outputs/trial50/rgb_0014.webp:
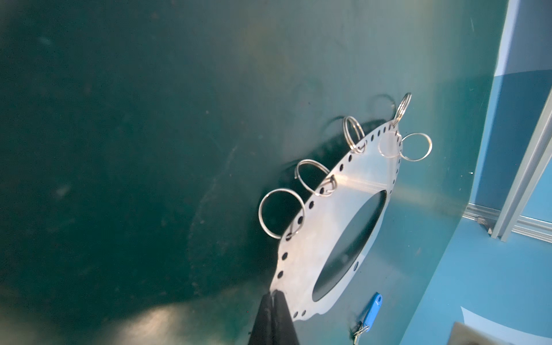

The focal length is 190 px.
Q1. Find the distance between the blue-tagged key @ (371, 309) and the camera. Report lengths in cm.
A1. About 24.6 cm from the camera.

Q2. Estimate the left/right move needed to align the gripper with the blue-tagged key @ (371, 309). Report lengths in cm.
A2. Probably 12.9 cm right.

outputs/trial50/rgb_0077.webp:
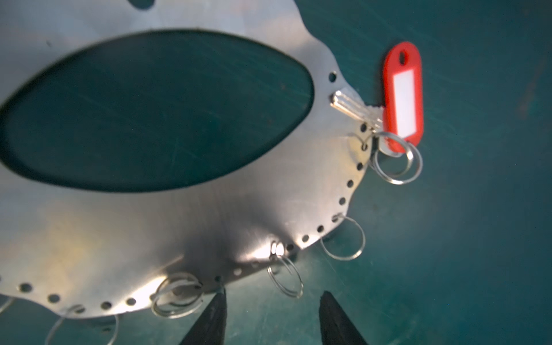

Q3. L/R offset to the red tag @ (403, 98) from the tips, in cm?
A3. About 6.7 cm right.

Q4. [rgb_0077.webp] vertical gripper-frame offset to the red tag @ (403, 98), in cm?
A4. Estimate: 8.3 cm up.

